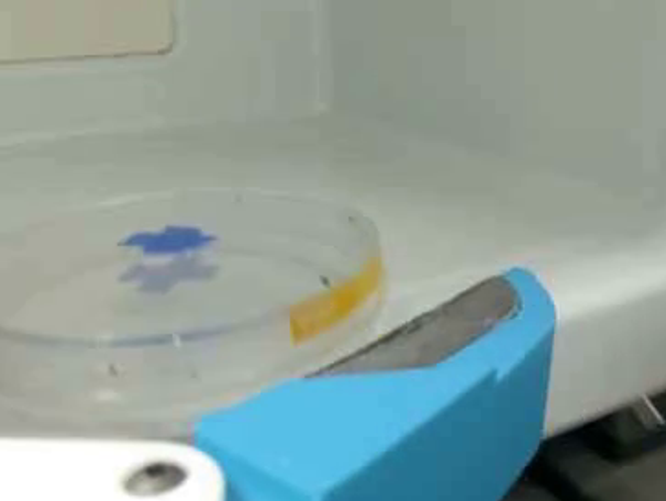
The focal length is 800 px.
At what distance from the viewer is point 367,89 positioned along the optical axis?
40.7 cm

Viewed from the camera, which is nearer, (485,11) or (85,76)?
(485,11)

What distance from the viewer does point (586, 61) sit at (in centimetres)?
26.6

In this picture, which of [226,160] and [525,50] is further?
[226,160]

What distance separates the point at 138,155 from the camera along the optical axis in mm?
371

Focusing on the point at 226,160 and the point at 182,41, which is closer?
the point at 226,160

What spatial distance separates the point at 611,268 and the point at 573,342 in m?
0.032

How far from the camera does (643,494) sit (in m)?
0.214

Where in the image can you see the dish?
[98, 360]

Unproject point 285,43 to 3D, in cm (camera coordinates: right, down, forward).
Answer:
(-2.6, -11.1, 42.5)

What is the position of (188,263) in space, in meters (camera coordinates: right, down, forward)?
(-0.042, 0.003, 0.241)

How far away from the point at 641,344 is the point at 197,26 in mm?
282

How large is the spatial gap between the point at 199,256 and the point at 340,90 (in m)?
0.211

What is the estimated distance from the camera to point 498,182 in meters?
0.312

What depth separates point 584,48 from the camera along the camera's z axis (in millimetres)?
266

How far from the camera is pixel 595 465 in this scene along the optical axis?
0.224 meters

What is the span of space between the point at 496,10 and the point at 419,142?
3.27 inches

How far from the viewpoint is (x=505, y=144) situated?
31.6 cm
